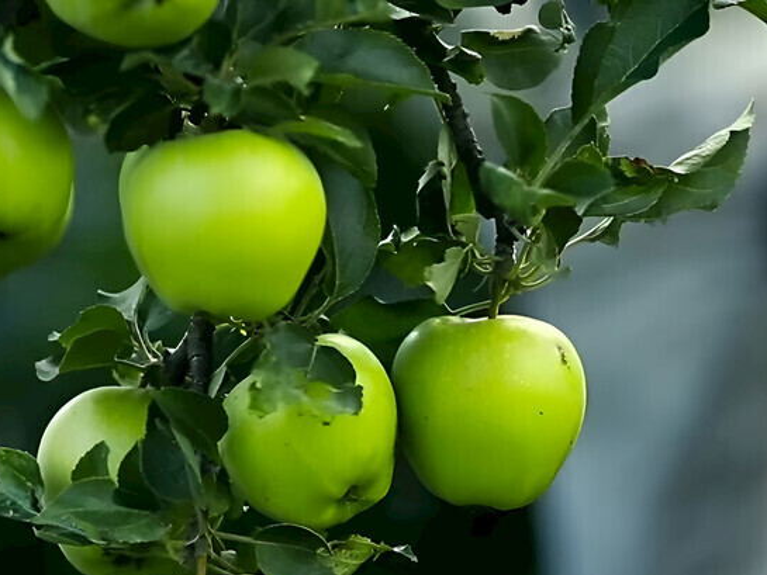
From the lens, the green apple at (223,221) is about 0.838 m away.
From the lens, the apple leaf at (314,557) is about 0.912 m away.
From the lens, the point at (192,172) is about 0.838 m away.
From the lens, the point at (493,442) is about 0.937 m away.
From the lens, the point at (180,436) is about 0.862 m away.
From the lens, the point at (504,385) is about 0.940 m away.
Going straight from the point at (192,172) to the apple leaf at (314,557) covers 0.155 m.
